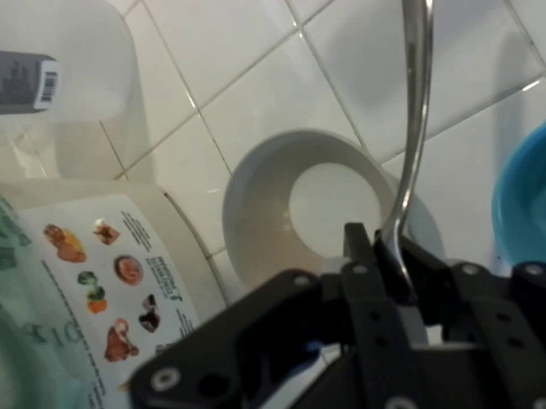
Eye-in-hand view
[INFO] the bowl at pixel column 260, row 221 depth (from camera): 30 cm
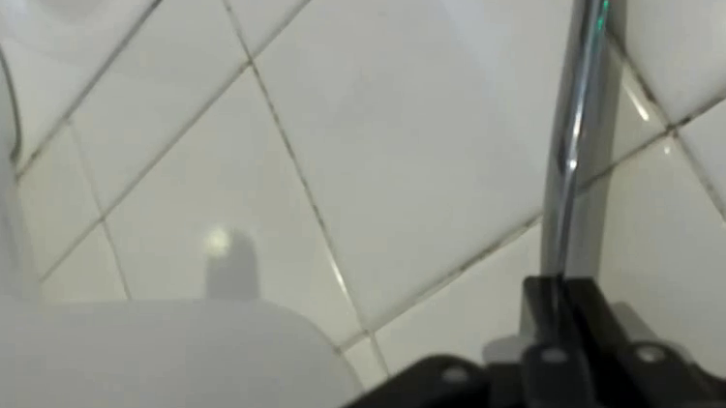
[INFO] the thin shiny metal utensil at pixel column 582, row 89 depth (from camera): 18 cm
